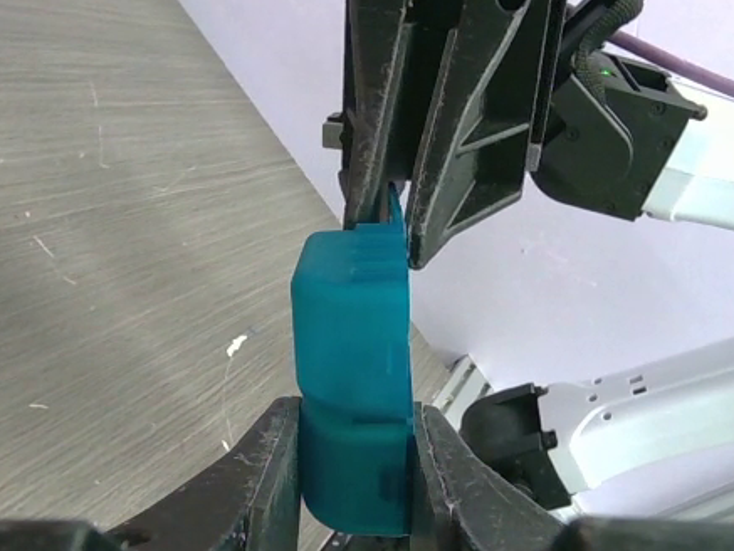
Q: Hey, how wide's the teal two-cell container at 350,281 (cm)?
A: 2.0 centimetres
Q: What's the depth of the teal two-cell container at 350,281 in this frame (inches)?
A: 4.4 inches
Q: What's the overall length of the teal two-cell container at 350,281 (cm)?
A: 6.0 centimetres
